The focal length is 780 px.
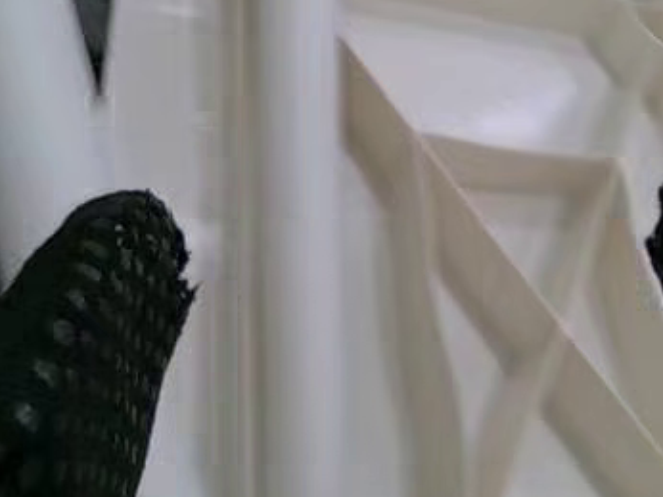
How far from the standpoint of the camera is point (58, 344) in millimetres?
68

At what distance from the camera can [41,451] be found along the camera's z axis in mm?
63

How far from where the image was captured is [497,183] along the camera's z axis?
28.6 cm

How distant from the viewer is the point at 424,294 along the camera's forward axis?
0.808 ft

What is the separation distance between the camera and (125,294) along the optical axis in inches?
3.23

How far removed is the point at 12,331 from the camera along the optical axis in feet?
0.221

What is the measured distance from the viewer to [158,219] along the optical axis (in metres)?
0.095

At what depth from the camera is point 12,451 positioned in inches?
2.36
